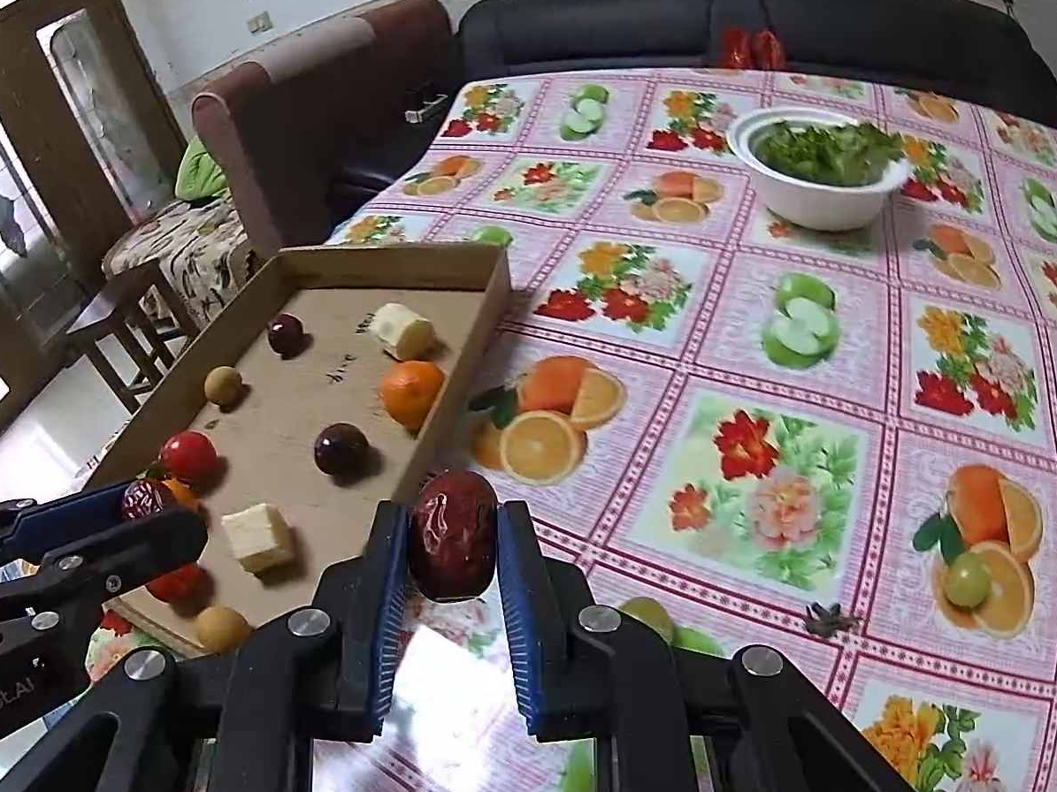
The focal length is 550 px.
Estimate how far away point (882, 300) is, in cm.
26.2
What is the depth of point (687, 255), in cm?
34.6
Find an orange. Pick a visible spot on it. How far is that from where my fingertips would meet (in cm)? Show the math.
Where the fingertips would meet: at (452, 528), depth: about 12.9 cm
Orange: at (411, 385), depth: about 28.4 cm
Forward = object depth - fingertip depth = 28.4 - 12.9 = 15.5 cm
Right of the fingertips: about -2.0 cm
Down from the fingertips: about -3.2 cm
Straight-line distance = sqrt(forward^2 + right^2 + down^2) = sqrt(15.5^2 + (-2.0)^2 + (-3.2)^2) = 16.0 cm
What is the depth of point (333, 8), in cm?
188.8
